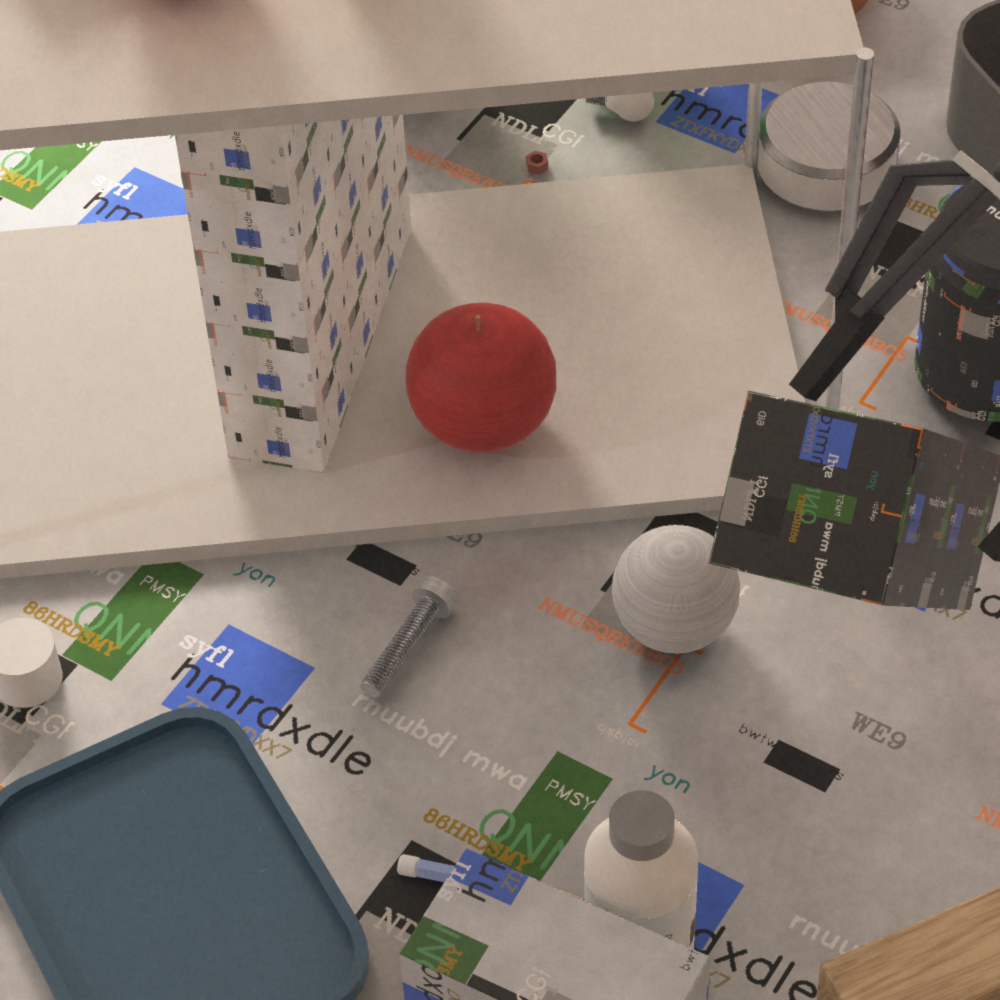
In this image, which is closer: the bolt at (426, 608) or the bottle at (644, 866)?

the bottle

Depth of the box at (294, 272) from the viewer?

Roughly 139 cm from the viewpoint.

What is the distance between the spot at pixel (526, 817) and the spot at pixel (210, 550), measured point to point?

Roughly 24 cm in a straight line.

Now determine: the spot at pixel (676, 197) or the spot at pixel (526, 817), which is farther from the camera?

The farther one is the spot at pixel (676, 197).

